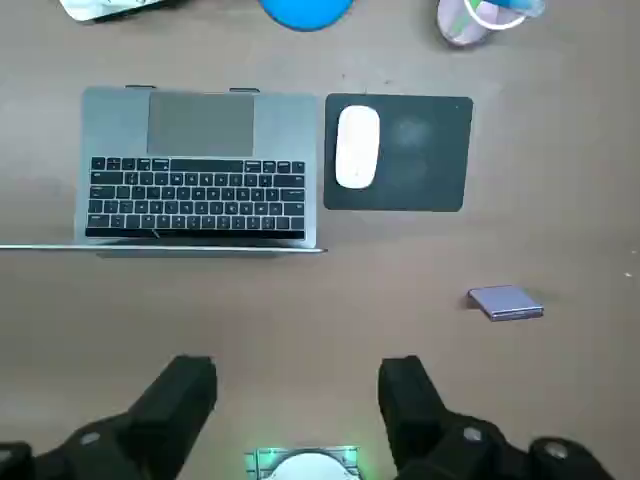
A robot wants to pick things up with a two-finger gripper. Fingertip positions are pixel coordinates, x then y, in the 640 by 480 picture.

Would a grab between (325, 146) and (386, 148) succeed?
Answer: Yes

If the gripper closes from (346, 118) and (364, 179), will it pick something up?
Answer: No

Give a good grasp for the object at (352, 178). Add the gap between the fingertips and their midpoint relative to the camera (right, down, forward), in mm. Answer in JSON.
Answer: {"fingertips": [[328, 146], [383, 149]], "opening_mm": 77, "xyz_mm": [47, -136, 549]}

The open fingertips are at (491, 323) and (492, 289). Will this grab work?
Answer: Yes

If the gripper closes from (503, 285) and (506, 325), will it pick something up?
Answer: Yes

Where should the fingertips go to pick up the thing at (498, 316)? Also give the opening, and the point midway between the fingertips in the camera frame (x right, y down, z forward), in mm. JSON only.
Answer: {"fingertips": [[497, 326], [517, 283]], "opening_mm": 71, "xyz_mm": [269, 90, 562]}

